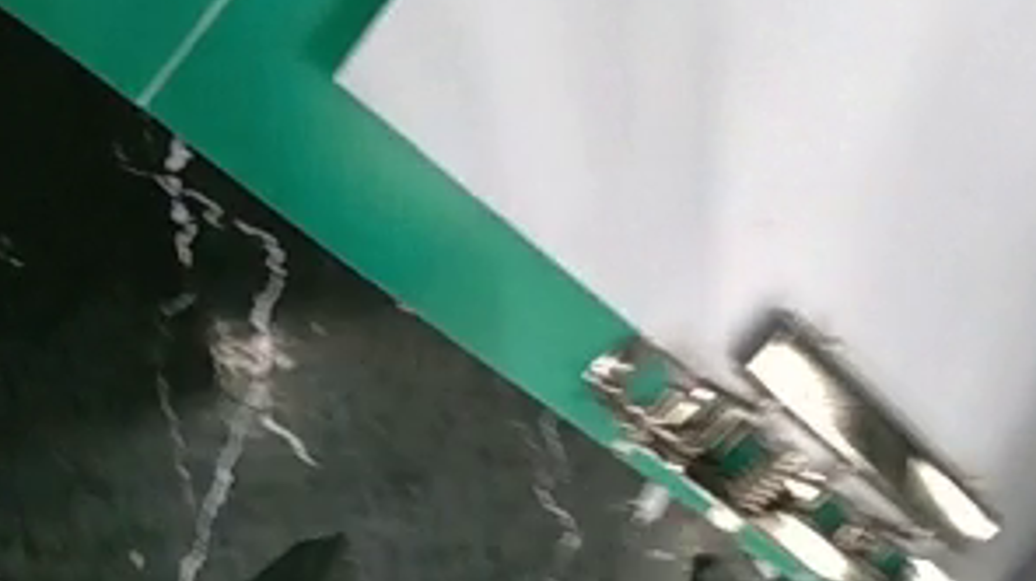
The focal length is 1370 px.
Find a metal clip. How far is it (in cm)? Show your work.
Position in the image: (813, 460)
Endpoints: (763, 530), (873, 399)
Size in pixels = sqrt((873 - 763)^2 + (530 - 399)^2) = 171 px
True size: about 2.7 cm
Depth = focal length * true size / size in pixels = 1370 * 2.7 / 171 = 21.6 cm
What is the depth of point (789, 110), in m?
0.179
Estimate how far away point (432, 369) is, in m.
0.178
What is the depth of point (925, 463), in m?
0.223
